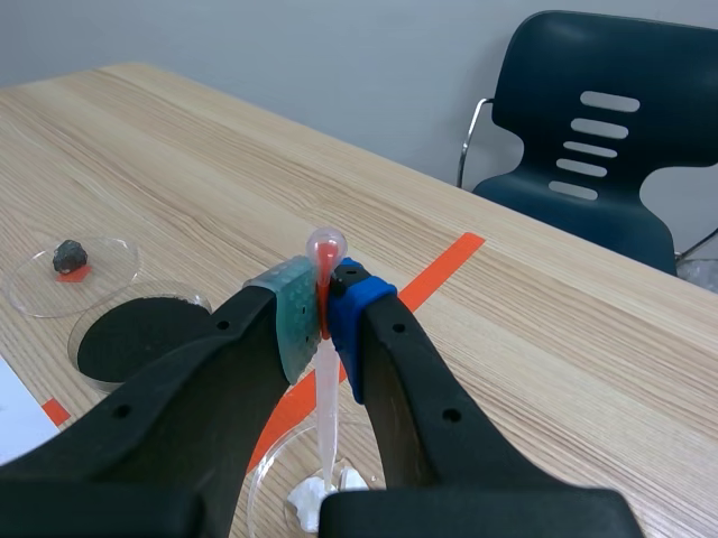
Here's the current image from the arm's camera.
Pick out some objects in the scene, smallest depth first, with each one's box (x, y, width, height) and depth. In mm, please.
- white cotton piece: [287, 476, 50, 58]; 214 mm
- white cotton piece: [340, 466, 28, 25]; 222 mm
- clear petri dish: [247, 415, 139, 123]; 241 mm
- white paper sheet: [0, 358, 58, 107]; 247 mm
- black powder: [77, 297, 133, 85]; 298 mm
- clear petri dish: [3, 238, 136, 79]; 327 mm
- dark gray rock: [53, 240, 35, 35]; 332 mm
- clear petri dish: [67, 280, 145, 113]; 334 mm
- dark green plastic chair: [458, 11, 260, 264]; 870 mm

